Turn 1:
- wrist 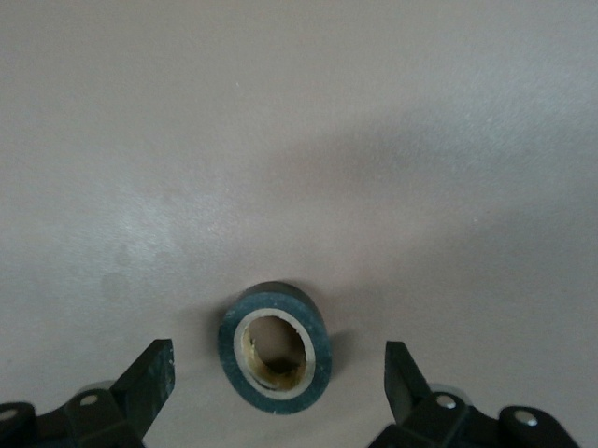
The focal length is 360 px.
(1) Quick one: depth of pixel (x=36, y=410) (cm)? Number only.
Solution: 17.8
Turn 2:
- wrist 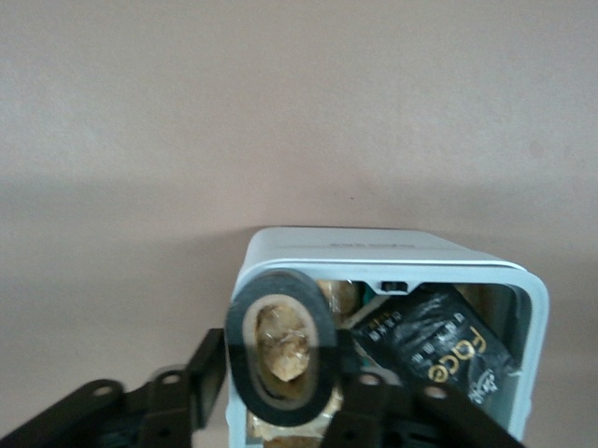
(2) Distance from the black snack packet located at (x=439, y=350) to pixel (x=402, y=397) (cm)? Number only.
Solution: 7.0
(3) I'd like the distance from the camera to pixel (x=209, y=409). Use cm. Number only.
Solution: 13.4
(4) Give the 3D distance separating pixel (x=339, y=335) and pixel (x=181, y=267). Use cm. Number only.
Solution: 16.3
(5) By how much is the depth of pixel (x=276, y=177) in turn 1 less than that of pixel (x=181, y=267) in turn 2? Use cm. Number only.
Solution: 10.8
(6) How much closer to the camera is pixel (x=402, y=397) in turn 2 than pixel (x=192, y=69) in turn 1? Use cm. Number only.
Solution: 4.8
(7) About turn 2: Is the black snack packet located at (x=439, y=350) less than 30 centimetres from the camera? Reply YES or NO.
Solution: YES.
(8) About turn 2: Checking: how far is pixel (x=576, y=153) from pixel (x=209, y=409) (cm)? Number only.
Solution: 31.4
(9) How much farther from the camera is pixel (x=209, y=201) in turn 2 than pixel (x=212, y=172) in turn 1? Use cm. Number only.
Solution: 10.0
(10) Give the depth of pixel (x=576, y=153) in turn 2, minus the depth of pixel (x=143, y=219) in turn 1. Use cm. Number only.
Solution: 11.0
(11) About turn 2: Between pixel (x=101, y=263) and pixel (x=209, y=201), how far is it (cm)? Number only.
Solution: 9.4
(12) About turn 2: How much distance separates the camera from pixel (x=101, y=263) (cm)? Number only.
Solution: 26.8
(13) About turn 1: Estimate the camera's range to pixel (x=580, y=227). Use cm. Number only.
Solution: 16.4
